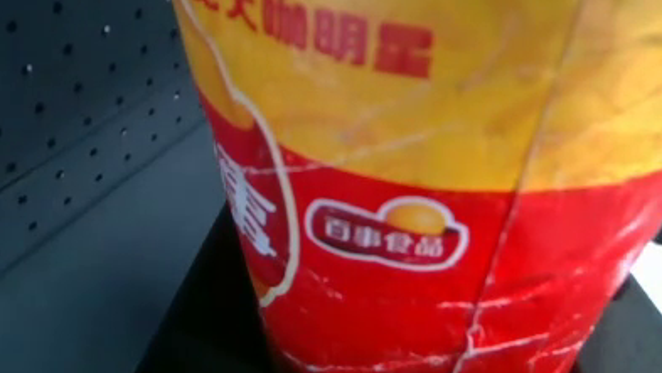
How far back from the lens is the surface at (142, 98)?
Approx. 36 cm

Would the surface at (46, 39) be farther from the viewpoint than the surface at (145, 27)?
No

i need the depth for the surface at (137, 323)
Approx. 32 cm

